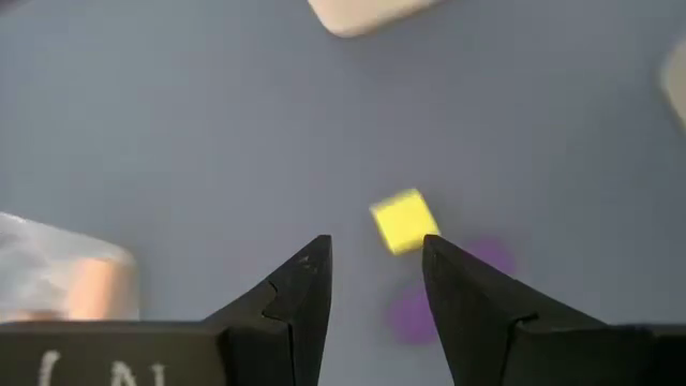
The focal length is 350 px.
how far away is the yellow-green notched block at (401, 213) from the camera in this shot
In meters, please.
~0.201 meters
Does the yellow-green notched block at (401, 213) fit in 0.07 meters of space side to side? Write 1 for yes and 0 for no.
1
